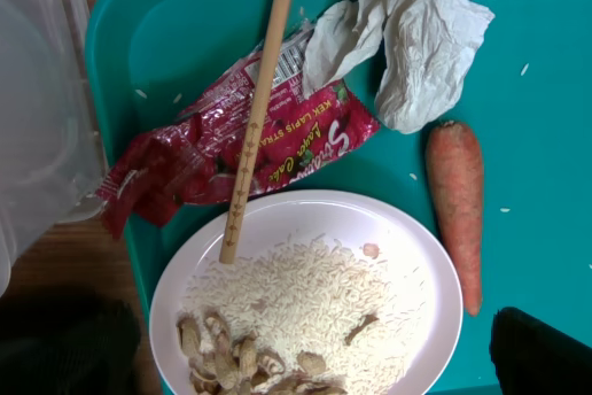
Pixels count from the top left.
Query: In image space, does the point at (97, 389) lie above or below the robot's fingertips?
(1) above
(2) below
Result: 2
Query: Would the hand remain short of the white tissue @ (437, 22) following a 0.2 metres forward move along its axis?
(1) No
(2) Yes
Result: 1
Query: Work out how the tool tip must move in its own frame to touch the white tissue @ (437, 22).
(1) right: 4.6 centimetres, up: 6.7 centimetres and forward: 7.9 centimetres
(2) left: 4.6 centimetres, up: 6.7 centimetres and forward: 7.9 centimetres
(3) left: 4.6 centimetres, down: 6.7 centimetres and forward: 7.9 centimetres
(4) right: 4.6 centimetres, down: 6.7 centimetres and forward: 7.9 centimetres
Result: 1
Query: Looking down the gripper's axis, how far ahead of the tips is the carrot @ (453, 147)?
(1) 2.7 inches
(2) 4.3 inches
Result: 2
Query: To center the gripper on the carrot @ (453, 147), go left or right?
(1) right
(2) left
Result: 1
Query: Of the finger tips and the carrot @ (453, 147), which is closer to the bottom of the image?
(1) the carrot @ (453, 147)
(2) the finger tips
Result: 2
